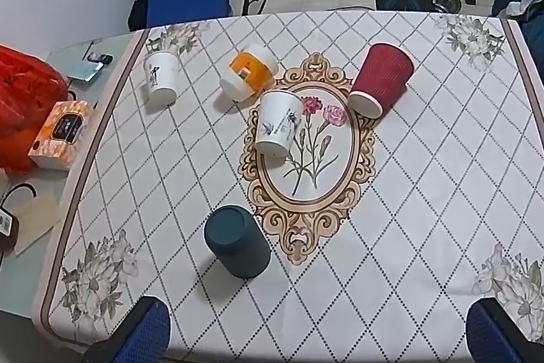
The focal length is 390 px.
Q: Which way does the red ribbed cup at x=380, y=78 slide in the picture if it's pulled away from the white flowered cup at x=276, y=124, right or left?
1. right 2. left
A: 1
Q: Is the dark teal cup at x=237, y=241's pixel column index in the image higher than the red ribbed cup at x=380, y=78's?
1. yes 2. no
A: 2
